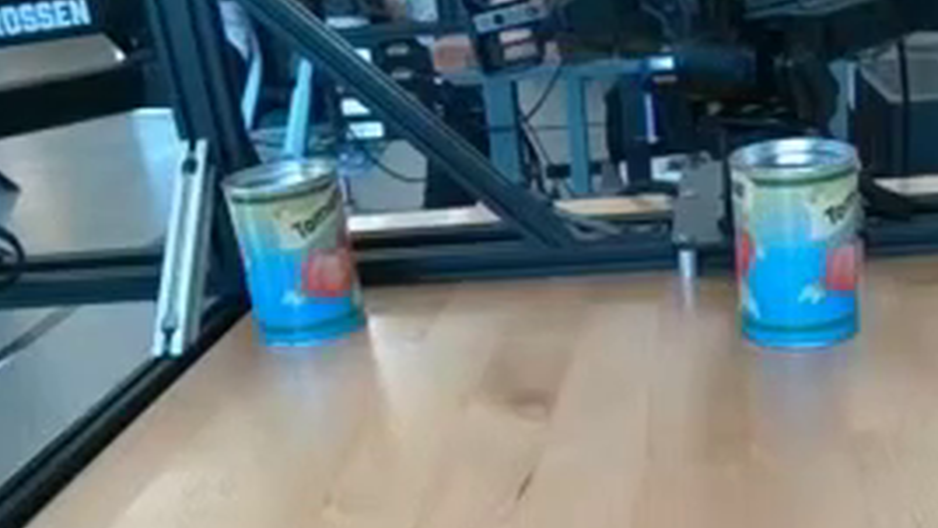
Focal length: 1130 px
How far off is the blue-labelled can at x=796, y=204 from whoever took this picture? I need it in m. 0.583m
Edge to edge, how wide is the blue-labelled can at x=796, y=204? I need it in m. 0.065m
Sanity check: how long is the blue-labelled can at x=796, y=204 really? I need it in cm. 10.7cm
